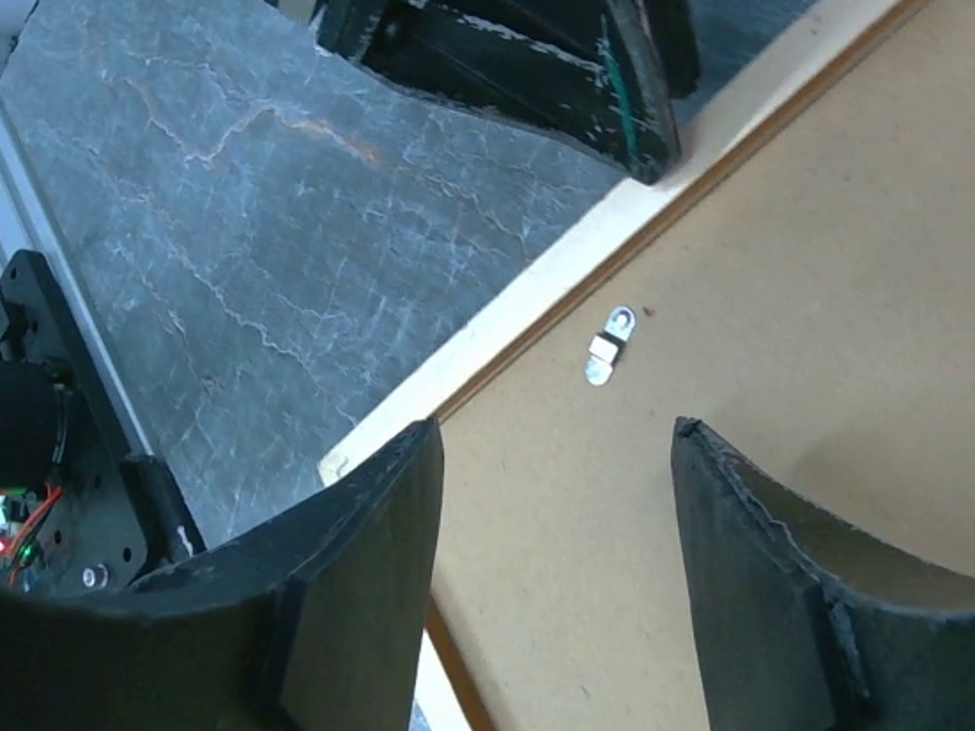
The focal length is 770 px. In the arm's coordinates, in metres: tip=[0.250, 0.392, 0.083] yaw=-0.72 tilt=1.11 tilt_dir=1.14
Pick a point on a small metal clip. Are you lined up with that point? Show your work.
Small metal clip: pixel (607, 346)
Going straight down, the gripper lands at: (674, 443)
Gap right in the image ≈ -0.018 m
Gap up in the image ≈ 0.027 m
Image right, in the arm's axes = (cos(yaw), sin(yaw)) = (cos(-0.72), sin(-0.72)) = (0.752, -0.659)
Image up, in the arm's axes = (-sin(yaw), cos(yaw)) = (0.659, 0.752)
Move = gap right × image right + gap up × image up = -0.018 × (0.752, -0.659) + 0.027 × (0.659, 0.752) = (0.004, 0.032) m
New position = tip + move = (0.250, 0.392) + (0.004, 0.032) = (0.254, 0.424) m
Distance to move = √(0.004² + 0.032²) = 0.032 m
Lined up (within 0.02 m)? 0.032 ≥ 0.02, so no
